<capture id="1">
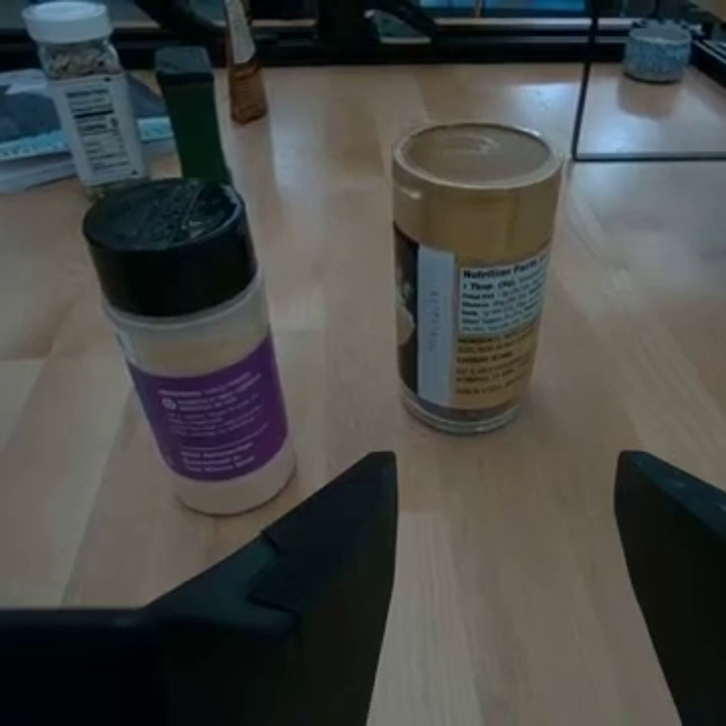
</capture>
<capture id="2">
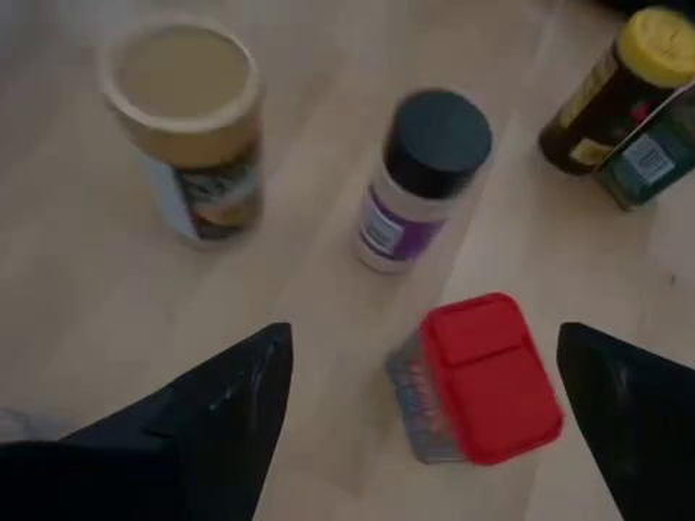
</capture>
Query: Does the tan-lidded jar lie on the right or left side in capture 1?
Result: right
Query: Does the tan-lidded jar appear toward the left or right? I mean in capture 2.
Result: left
